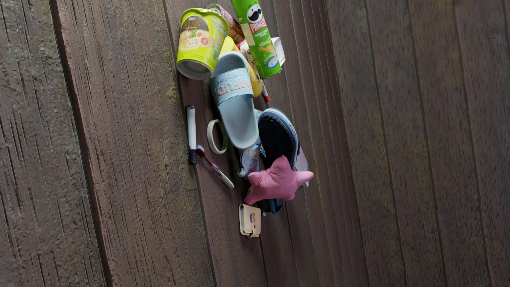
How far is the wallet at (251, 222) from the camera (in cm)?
101.5
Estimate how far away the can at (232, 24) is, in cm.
98.5
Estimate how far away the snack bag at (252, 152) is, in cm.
99.1
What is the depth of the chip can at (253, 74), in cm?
101.0
